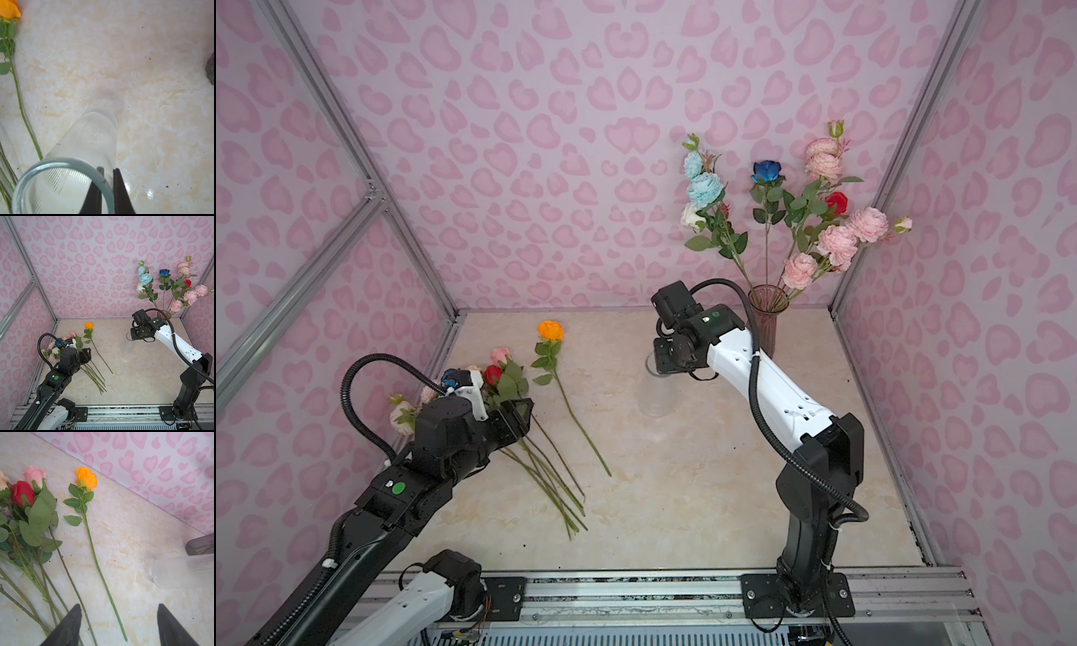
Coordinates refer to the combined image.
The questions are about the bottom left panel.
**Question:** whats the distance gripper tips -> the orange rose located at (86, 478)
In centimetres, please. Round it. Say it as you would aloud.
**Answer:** forty centimetres

